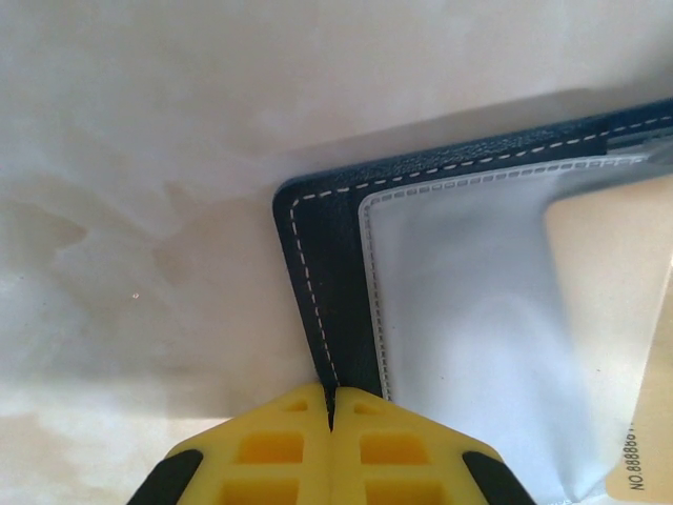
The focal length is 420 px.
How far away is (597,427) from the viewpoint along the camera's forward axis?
0.112 metres

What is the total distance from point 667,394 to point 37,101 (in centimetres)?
14.8

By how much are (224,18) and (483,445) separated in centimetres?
7.6

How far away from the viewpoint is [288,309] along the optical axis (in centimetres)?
8.3

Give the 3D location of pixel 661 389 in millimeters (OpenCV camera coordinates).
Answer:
(84, 34, 103)

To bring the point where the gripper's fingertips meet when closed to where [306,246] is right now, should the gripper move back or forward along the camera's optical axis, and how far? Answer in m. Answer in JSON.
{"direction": "back", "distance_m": 0.017}

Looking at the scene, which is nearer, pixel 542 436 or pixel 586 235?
pixel 586 235

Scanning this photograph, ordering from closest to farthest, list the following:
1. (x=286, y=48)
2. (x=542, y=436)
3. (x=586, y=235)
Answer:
(x=286, y=48)
(x=586, y=235)
(x=542, y=436)

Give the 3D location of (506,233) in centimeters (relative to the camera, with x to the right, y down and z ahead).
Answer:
(3.5, -0.5, 8.2)

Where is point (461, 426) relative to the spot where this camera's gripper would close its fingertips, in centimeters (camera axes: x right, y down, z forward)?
(3.2, 0.9, 1.0)

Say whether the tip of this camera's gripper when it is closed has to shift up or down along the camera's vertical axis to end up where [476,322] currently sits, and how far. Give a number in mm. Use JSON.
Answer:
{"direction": "up", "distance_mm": 20}

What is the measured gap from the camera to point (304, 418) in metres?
0.075

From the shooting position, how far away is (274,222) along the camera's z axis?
7.5 cm

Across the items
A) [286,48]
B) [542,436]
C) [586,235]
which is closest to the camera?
[286,48]

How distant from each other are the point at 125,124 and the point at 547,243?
0.268ft

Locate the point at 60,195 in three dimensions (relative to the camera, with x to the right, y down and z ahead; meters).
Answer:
(-0.045, -0.010, 0.068)

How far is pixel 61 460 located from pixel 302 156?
89 millimetres

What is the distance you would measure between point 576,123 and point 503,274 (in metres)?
0.032

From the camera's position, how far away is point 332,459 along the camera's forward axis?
0.062 metres

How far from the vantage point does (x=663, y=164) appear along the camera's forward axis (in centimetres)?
7.9

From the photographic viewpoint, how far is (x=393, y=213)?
76 mm

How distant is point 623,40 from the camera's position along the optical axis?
2.66 inches

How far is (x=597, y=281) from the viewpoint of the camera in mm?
91

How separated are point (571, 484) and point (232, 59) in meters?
0.142

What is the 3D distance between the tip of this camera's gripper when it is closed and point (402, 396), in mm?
17

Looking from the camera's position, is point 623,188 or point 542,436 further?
point 542,436
